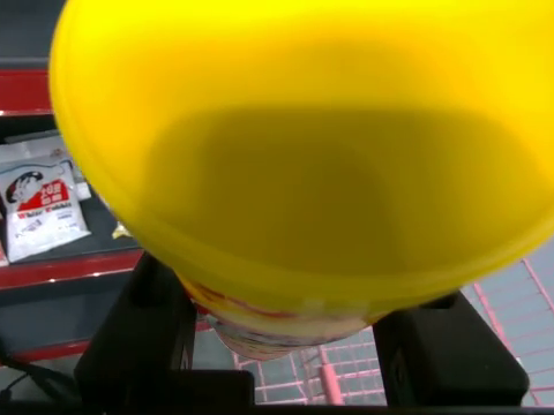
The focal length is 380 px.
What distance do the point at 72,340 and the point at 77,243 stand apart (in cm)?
42.8

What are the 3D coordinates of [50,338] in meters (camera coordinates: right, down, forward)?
(-0.589, 0.341, 0.933)

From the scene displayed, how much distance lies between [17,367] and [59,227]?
1.646 ft

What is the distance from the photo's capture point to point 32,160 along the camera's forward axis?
26.65 inches

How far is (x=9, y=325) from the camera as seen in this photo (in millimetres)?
925

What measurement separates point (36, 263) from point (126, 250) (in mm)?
155

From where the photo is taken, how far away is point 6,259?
0.625 metres

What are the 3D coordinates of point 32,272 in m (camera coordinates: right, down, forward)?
(-0.436, 0.117, 0.641)

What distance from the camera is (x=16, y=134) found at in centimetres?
73.6

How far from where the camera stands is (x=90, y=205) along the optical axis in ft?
2.320

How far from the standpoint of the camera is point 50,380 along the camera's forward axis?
923mm

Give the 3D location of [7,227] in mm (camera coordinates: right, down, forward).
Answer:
(-481, 36, 637)

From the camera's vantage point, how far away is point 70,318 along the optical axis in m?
0.964

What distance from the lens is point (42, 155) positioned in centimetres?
68.7

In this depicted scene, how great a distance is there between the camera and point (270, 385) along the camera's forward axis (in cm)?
104.7

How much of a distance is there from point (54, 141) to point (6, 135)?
12.5cm
